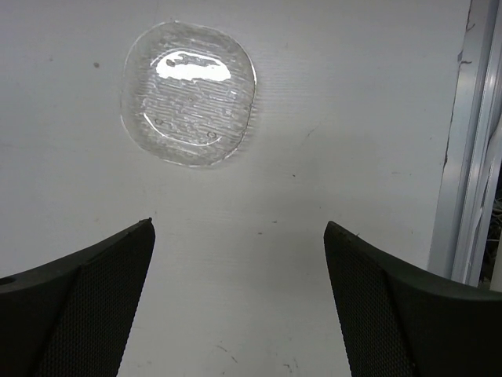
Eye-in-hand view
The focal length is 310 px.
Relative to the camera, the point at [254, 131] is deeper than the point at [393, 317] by 261mm.
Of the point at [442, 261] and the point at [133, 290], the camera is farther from the point at [442, 261].
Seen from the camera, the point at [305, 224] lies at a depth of 349mm.
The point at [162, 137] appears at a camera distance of 350mm.
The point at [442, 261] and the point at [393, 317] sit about 327mm from each other.
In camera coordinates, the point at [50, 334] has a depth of 73mm.
